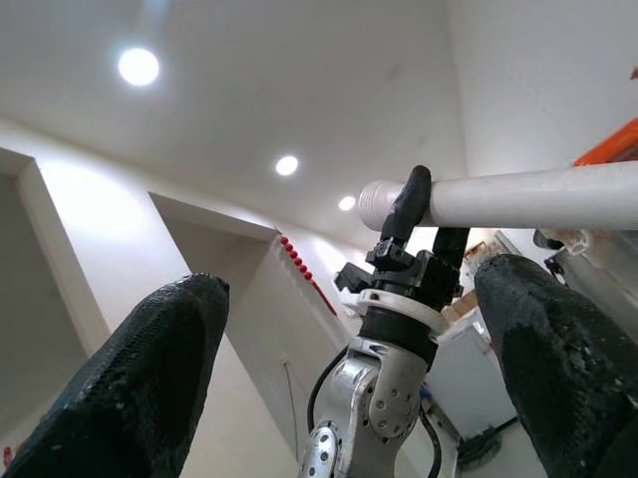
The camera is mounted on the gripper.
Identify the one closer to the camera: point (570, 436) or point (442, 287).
Point (570, 436).
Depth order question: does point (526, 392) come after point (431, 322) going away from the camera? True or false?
False.
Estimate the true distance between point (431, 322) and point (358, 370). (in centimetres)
6.0 cm.
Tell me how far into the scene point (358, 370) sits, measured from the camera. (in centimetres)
27.6 cm.
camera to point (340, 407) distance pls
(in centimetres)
26.9 cm.
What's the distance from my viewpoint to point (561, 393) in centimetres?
6.6 cm.
